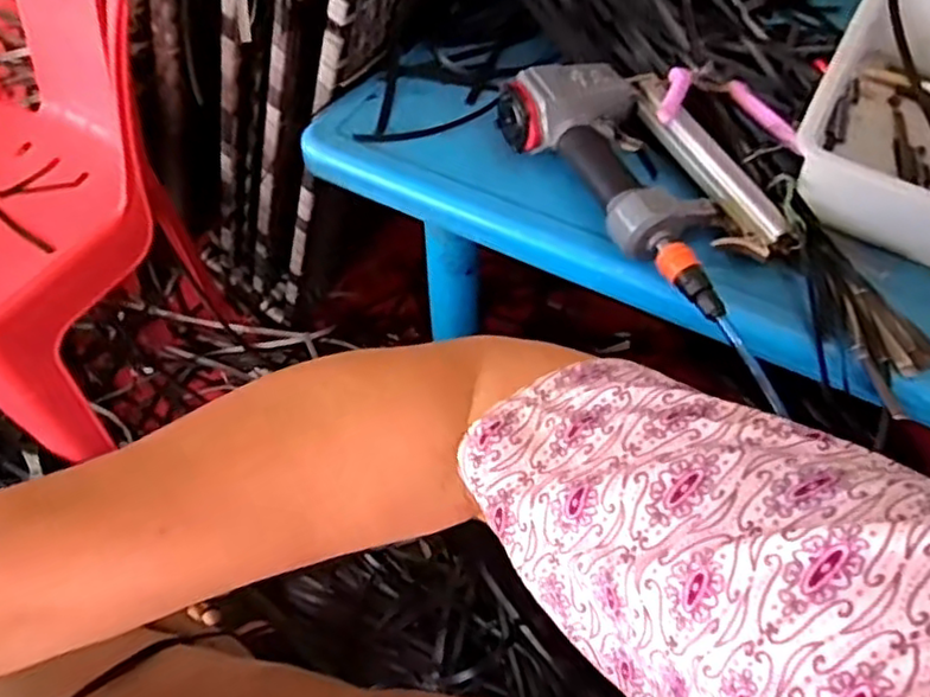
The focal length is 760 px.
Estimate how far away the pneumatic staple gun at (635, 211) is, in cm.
61.8
